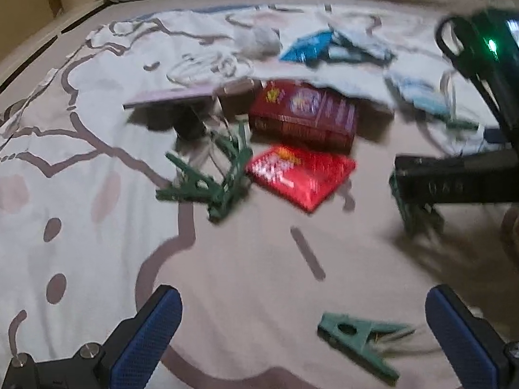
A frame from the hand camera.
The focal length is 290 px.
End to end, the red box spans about 8.7 centimeters.
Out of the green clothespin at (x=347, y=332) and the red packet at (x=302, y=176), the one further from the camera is the red packet.
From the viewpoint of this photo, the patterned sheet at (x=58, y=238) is 16.2 centimeters away.
